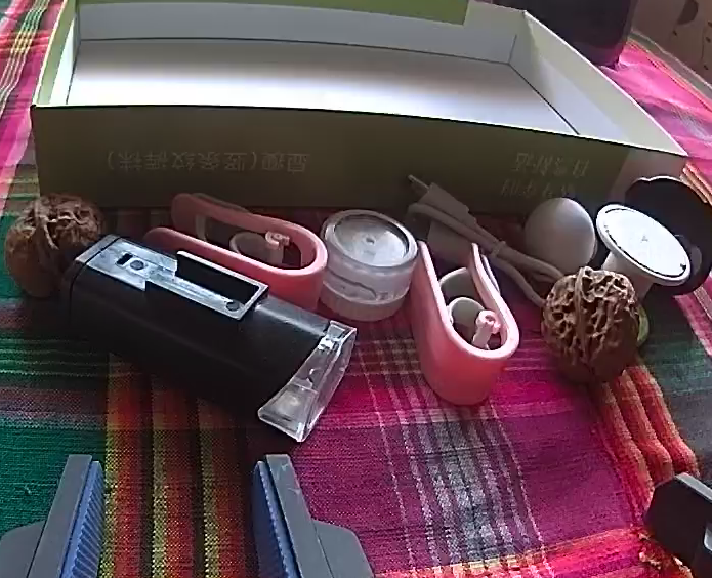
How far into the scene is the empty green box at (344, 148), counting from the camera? ~18.8 cm.
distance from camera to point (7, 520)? ~10.7 cm.
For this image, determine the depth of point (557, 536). ~13.6 cm.
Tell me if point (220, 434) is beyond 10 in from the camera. No.
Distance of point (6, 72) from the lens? ~24.4 cm.
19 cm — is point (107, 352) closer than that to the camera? Yes.
